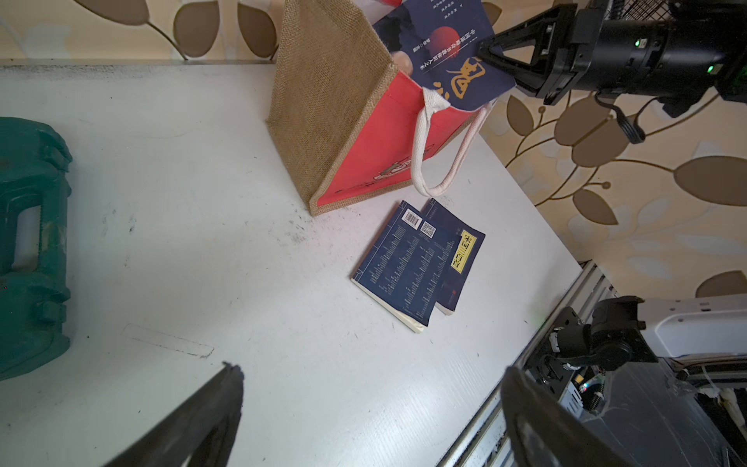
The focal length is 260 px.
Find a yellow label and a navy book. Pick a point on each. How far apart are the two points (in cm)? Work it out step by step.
Yellow label: at (468, 239), depth ≈ 50.9 cm
Navy book: at (403, 266), depth ≈ 42.2 cm
Difference in the image plane ≈ 14.3 cm
Depth difference = 50.9 - 42.2 = 8.7 cm
Total distance = √(difference in the image plane² + depth difference²) = √(14.3² + 8.7²) = 16.7 cm
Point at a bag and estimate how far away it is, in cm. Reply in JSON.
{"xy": [356, 125], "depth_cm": 29.5}
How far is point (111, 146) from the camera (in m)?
0.355
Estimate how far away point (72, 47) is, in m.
0.391
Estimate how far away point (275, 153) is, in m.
0.448
